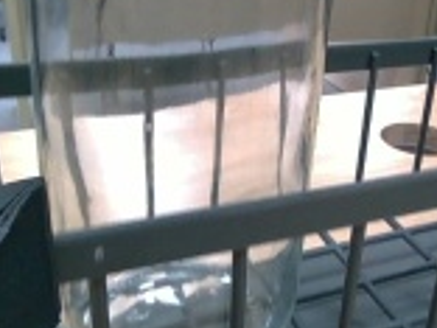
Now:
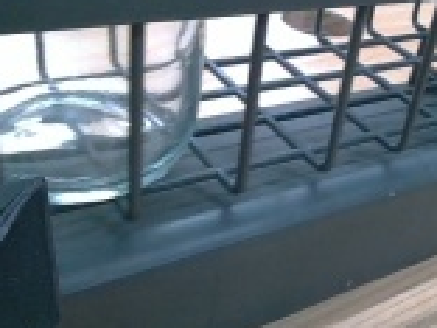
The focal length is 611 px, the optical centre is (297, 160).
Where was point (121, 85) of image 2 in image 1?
[225, 289]
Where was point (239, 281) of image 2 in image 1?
out of view
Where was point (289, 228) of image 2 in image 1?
out of view
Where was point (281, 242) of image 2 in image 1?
out of view
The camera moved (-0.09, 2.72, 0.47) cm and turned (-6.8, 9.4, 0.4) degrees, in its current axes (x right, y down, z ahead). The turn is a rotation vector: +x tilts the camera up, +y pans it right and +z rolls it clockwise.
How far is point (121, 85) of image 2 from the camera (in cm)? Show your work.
Match in image 1: (225, 289)
Lens distortion: small
Without the rotation = (225, 289) rotated by (6.8, -9.4, -0.4) degrees = (123, 218)
Parallax in y = 218 - 85 = 133 px
Pixels from centre = 218 - 160 = 58 px
Depth = (focal length * move down - pixels from centre * move ahead) / parallax = (611 * 2.72 - 58 * 0.47) / 133 = (1661.92 - 27.26) / 133 = 1634.66 / 133 = 12.3 cm
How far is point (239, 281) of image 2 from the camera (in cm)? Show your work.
Match in image 1: out of view, so can't triangulate
Estimated depth: about 15.8 cm
